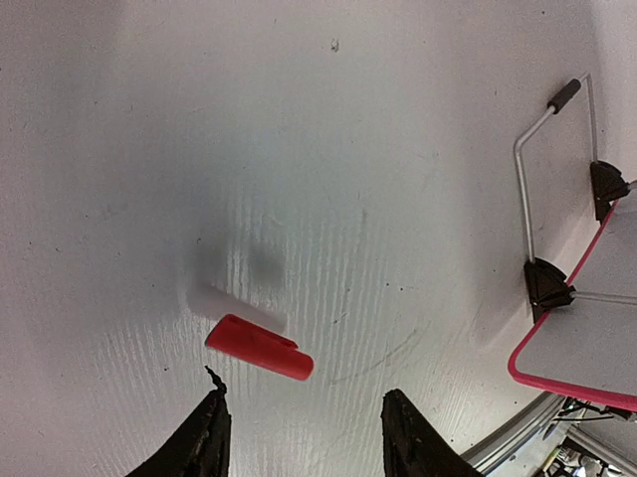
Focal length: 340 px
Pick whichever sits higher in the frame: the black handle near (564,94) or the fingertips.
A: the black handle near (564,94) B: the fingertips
A
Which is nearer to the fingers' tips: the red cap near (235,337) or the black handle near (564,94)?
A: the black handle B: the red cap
B
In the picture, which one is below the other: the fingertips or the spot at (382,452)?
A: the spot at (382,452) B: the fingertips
A
